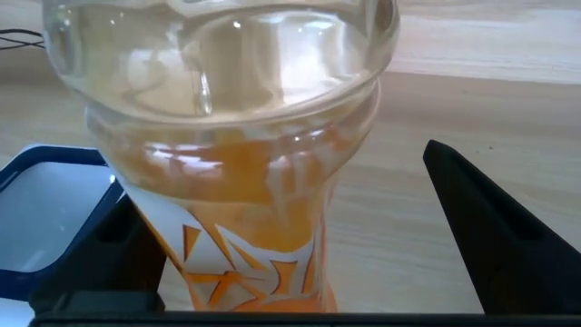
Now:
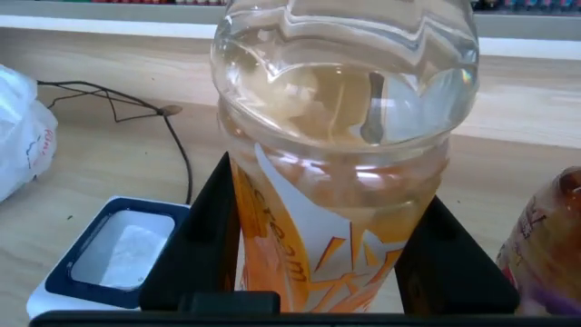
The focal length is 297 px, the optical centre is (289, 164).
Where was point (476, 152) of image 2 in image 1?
[494, 94]
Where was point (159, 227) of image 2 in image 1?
[93, 181]
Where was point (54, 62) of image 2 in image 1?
out of view
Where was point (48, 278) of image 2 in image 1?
out of view
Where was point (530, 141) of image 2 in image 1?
[556, 80]
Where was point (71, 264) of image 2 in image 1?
out of view
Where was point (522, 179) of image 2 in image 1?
[552, 121]
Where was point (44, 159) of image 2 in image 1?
out of view
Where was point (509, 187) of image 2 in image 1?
[539, 130]
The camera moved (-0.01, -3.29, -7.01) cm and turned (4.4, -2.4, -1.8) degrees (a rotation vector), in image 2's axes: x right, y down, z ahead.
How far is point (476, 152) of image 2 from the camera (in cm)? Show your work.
Same point in image 1: (494, 94)
Lens distortion: small
Without the rotation = (494, 94) rotated by (-4.4, 2.4, 1.8) degrees = (512, 123)
Parallax in x = 512 - 476 = 36 px
Pixels from centre = 512 - 289 = 223 px
Depth = (focal length * move right - pixels from centre * move ahead) / parallax = (297 * (-0.01) - 223 * (-7.01)) / 36 = (-2.97 - (-1563.23)) / 36 = 1560.26 / 36 = 43.3 cm
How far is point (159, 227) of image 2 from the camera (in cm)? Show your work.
Same point in image 1: (93, 181)
Lens distortion: small
Without the rotation = (93, 181) rotated by (-4.4, 2.4, 1.8) degrees = (108, 197)
Parallax in x = 108 - 159 = -51 px
Pixels from centre = 108 - 289 = -181 px
Depth = (focal length * move right - pixels from centre * move ahead) / parallax = (297 * (-0.01) - (-181) * (-7.01)) / (-51) = (-2.97 - 1268.81) / (-51) = -1271.78 / (-51) = 24.9 cm
